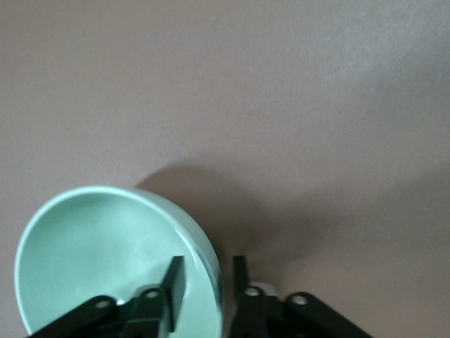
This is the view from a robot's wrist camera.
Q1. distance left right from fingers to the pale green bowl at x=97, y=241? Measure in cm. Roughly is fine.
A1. The side offset from the fingertips to the pale green bowl at x=97, y=241 works out to 7 centimetres left.

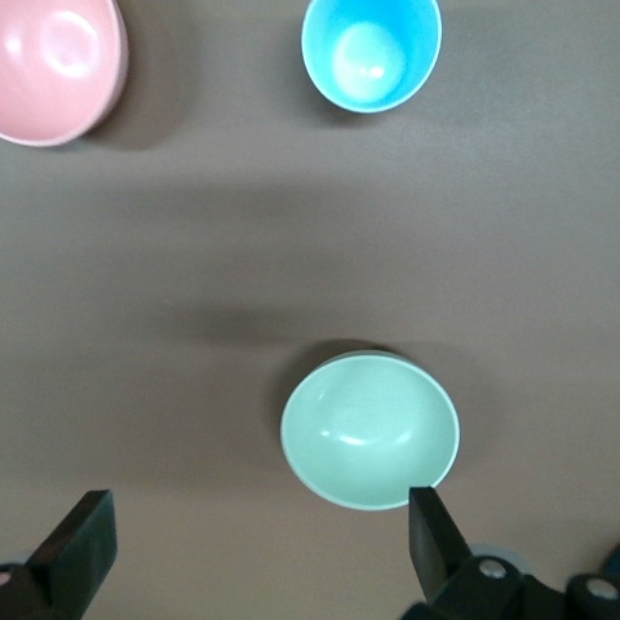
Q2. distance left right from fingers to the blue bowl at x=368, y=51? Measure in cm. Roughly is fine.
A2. The side offset from the fingertips to the blue bowl at x=368, y=51 works out to 6 centimetres right.

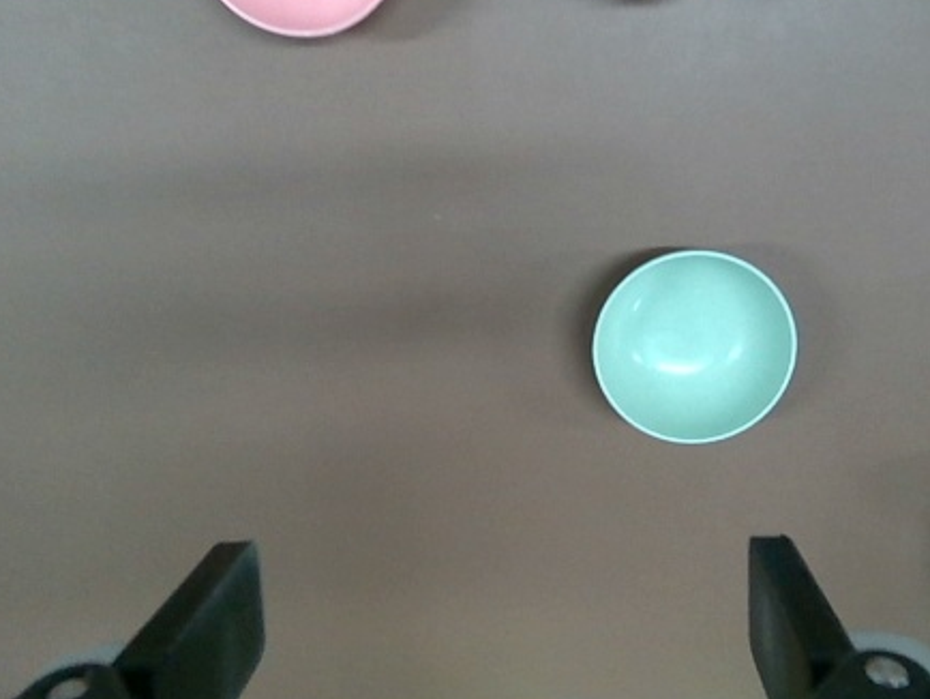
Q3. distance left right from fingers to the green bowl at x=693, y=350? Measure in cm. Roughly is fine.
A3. The side offset from the fingertips to the green bowl at x=693, y=350 works out to 11 centimetres right.

